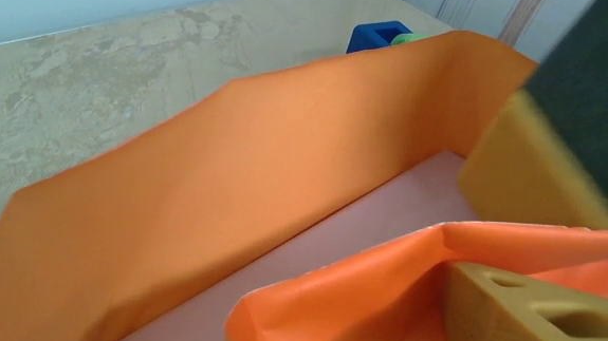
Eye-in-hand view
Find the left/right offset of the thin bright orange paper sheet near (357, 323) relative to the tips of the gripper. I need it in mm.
Looks like 17 millimetres to the right.
